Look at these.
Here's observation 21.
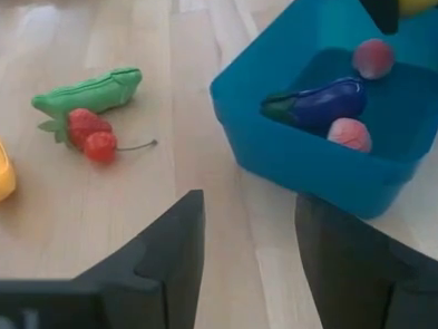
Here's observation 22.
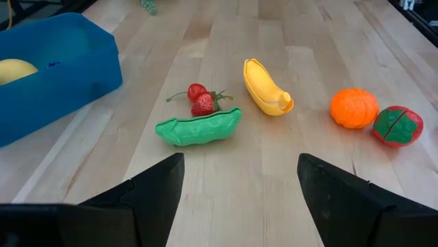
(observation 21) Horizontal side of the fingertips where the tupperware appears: right
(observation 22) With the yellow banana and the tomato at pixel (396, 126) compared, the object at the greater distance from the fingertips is the tomato.
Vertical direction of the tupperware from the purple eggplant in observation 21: down
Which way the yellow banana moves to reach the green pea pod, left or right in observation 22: left.
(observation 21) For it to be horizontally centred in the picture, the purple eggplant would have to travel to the left.
